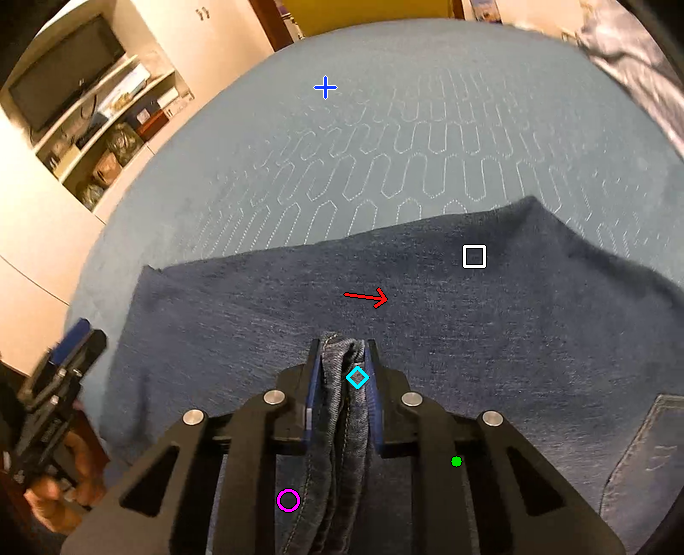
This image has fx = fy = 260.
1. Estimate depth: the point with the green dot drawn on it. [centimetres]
Somewhere near 4.9 cm.
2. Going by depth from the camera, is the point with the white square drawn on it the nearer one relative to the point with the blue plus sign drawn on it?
Yep.
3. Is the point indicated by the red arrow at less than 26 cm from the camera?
Yep.
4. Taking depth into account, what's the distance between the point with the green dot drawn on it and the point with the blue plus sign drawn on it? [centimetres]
approx 50.0 cm
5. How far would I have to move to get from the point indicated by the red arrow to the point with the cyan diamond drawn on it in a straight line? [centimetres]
Around 4.4 cm, point to point.
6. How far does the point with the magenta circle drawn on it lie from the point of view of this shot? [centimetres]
Estimated at 10.1 cm.
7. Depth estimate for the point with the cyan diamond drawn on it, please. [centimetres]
About 12.0 cm.
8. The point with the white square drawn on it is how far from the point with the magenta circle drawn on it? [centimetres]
16.5 cm or so.
